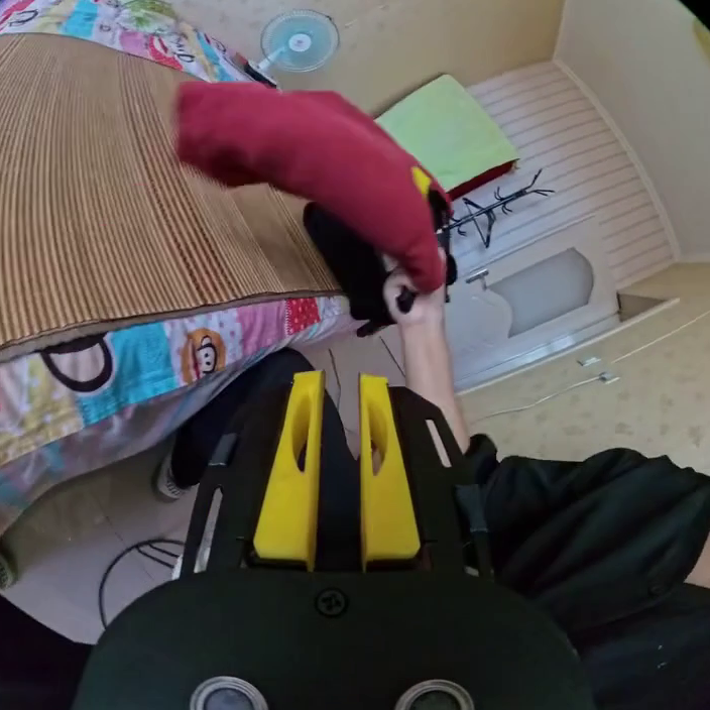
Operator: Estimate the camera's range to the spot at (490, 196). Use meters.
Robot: Roughly 1.981 m from the viewpoint.
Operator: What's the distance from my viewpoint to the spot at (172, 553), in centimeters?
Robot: The depth is 64.3 cm.
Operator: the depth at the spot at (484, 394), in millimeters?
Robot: It's 1571 mm away.
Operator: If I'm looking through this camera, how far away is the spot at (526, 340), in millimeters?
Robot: It's about 2157 mm away.
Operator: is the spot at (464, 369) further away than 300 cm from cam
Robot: No
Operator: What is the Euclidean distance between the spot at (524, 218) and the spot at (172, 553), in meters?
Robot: Around 2.940 m, point to point.
